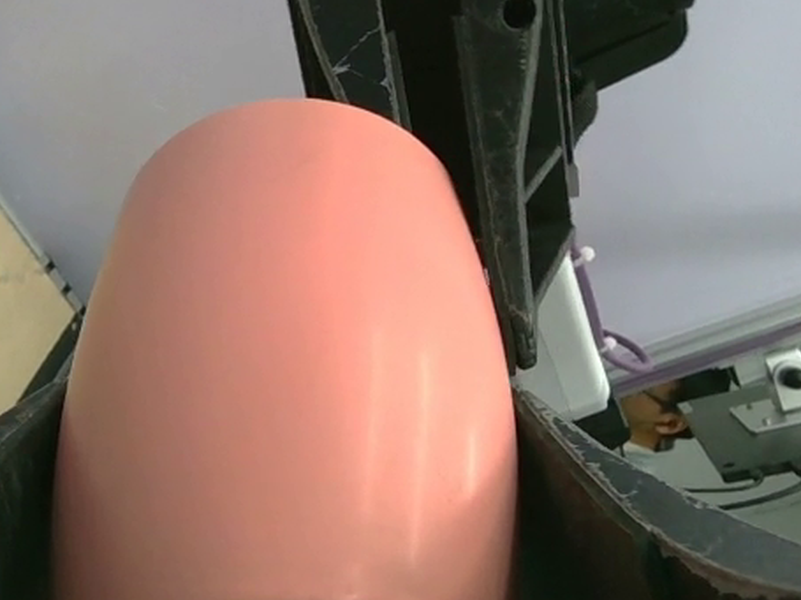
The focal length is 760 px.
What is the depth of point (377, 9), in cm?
18.2
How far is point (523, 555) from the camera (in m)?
0.118
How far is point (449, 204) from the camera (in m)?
0.146
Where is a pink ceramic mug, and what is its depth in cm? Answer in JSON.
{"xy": [286, 463], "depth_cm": 9.1}
